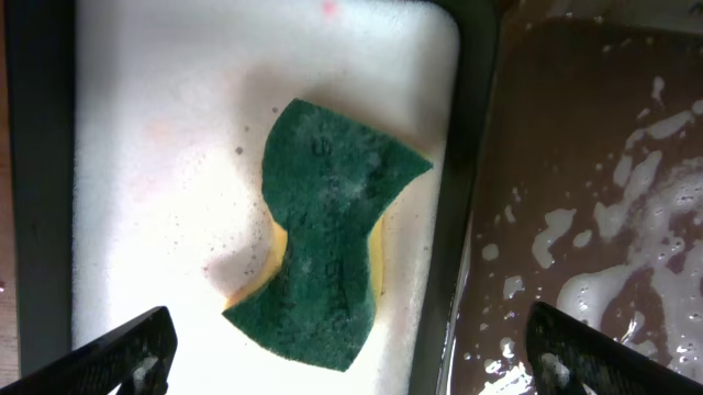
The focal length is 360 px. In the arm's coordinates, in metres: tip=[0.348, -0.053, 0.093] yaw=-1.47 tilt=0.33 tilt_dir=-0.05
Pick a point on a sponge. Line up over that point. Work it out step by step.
Sponge: at (324, 252)
Going straight down, the gripper lands at: (341, 249)
Offset right in the image ≈ -0.007 m
Offset up in the image ≈ -0.001 m
Image right, in the arm's axes = (cos(yaw), sin(yaw)) = (cos(-1.47), sin(-1.47)) = (0.101, -0.995)
Image up, in the arm's axes = (-sin(yaw), cos(yaw)) = (0.995, 0.101)
Move = offset right × image right + offset up × image up = -0.007 × (0.101, -0.995) + (-0.001) × (0.995, 0.101) = (-0.002, 0.007) m
Target = tip + move = (0.348, -0.053) + (-0.002, 0.007) = (0.346, -0.046) m
Distance to move = √((-0.002)² + 0.007²) = 0.007 m
Lined up already (within 0.02 m)? 0.007 < 0.02, so yes
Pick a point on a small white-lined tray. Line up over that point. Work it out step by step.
Small white-lined tray: at (154, 131)
Going straight down, the gripper lands at: (341, 249)
Offset right in the image ≈ -0.092 m
Offset up in the image ≈ 0.055 m
Image right, in the arm's axes = (cos(yaw), sin(yaw)) = (cos(-1.47), sin(-1.47)) = (0.101, -0.995)
Image up, in the arm's axes = (-sin(yaw), cos(yaw)) = (0.995, 0.101)
Move = offset right × image right + offset up × image up = -0.092 × (0.101, -0.995) + 0.055 × (0.995, 0.101) = (0.045, 0.097) m
Target = tip + move = (0.348, -0.053) + (0.045, 0.097) = (0.393, 0.044) m
Distance to move = √(0.045² + 0.097²) = 0.107 m
Lined up already (within 0.02 m)? 0.107 ≥ 0.02, so no
